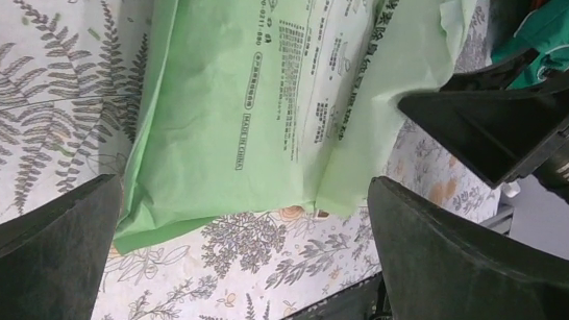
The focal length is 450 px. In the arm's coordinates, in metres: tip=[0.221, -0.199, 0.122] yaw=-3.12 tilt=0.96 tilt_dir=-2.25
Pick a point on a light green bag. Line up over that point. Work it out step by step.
Light green bag: pixel (272, 120)
Going straight down, the gripper lands at: (96, 131)
Error right in the picture ~ 0.080 m
Error up in the picture ~ 0.002 m
Picture right, in the arm's axes = (cos(yaw), sin(yaw)) = (cos(-3.12), sin(-3.12)) = (-1.000, -0.022)
Picture up, in the arm's axes = (-sin(yaw), cos(yaw)) = (0.022, -1.000)
Move = error right * picture right + error up * picture up = 0.080 * (-1.000, -0.022) + 0.002 * (0.022, -1.000) = (-0.080, -0.004) m
Goal = tip + move = (0.221, -0.199) + (-0.080, -0.004) = (0.141, -0.203) m
Distance to move = sqrt((-0.080)**2 + (-0.004)**2) = 0.080 m
Lined up before the move (within 0.02 m)? 0.080 >= 0.02, so no
